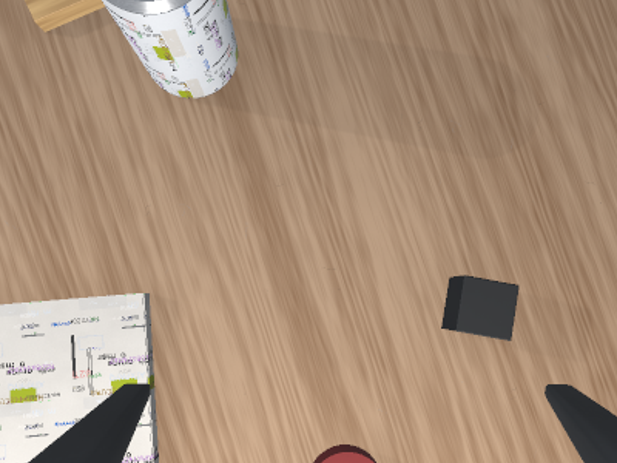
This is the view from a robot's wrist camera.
Prompt: From the camera, how far is the book @ x=36, y=395? Tell me briefly.
Response: The book @ x=36, y=395 has a depth from the camera of 35.4cm.

Prompt: quick check: the can @ x=171, y=19 or the cube @ x=480, y=307 closer to cam? Use a full sentence.
Response: In the depth comparison of the can @ x=171, y=19 and the cube @ x=480, y=307, the closer one is the can.

Prompt: If you measured straight from the can @ x=171, y=19 to the cube @ x=480, y=307 with a ruler, what would you get? Use a full sentence.
Response: The Euclidean distance from the can @ x=171, y=19 to the cube @ x=480, y=307 measures 24.8cm.

Prompt: From this vantage point, how far off is point x=500, y=226? Tell me briefly.
Response: Measured from the camera, point x=500, y=226 is 38.9cm away.

Prompt: What's the range from the camera to point x=17, y=428? Tell me briefly.
Response: Point x=17, y=428 is at a depth of 35.2cm.

Prompt: Could you estimate how far point x=151, y=128 is from the camera? Use a full sentence.
Response: Seen from the camera, point x=151, y=128 lies at a depth of 39.2cm.

